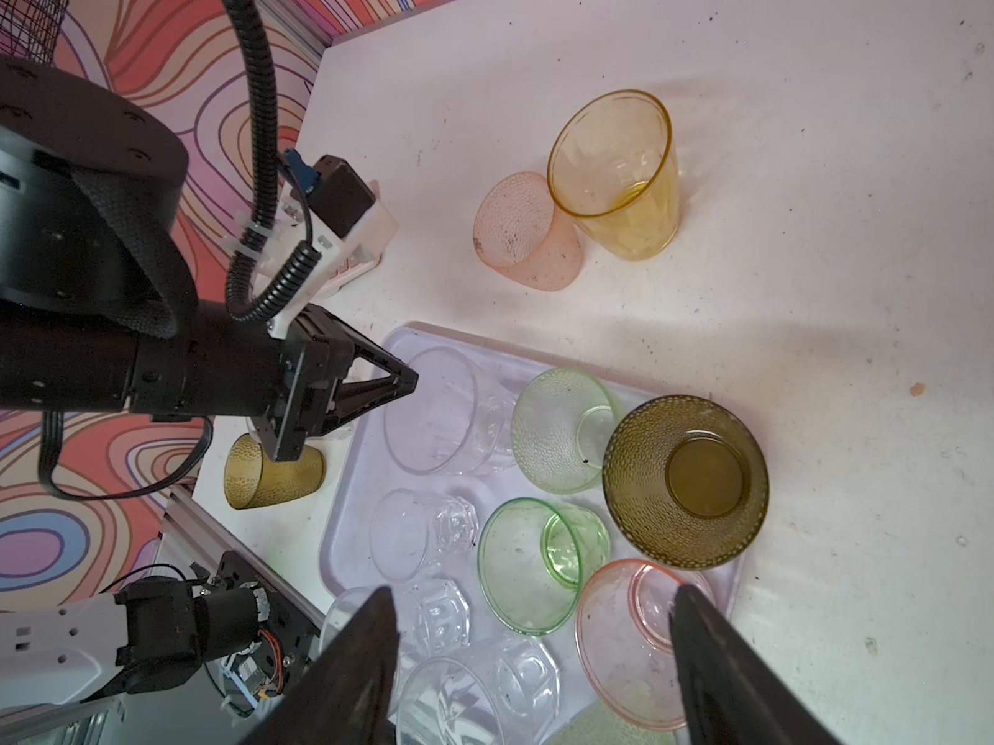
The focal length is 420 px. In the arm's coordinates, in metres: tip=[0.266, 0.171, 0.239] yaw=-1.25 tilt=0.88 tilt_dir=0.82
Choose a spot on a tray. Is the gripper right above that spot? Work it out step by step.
Tray: pixel (371, 474)
Where the gripper would land: (657, 546)
Offset right in the picture ≈ -0.314 m
Offset up in the picture ≈ 0.044 m
Picture right, in the arm's axes = (cos(yaw), sin(yaw)) = (cos(-1.25), sin(-1.25)) = (0.315, -0.949)
Picture up, in the arm's axes = (-sin(yaw), cos(yaw)) = (0.949, 0.315)
Move = offset right × picture right + offset up × picture up = -0.314 × (0.315, -0.949) + 0.044 × (0.949, 0.315) = (-0.057, 0.312) m
Target = tip + move = (0.266, 0.171) + (-0.057, 0.312) = (0.209, 0.483) m
Length of the move = √((-0.057)² + 0.312²) = 0.317 m
Lined up (within 0.02 m)? 0.317 ≥ 0.02, so no
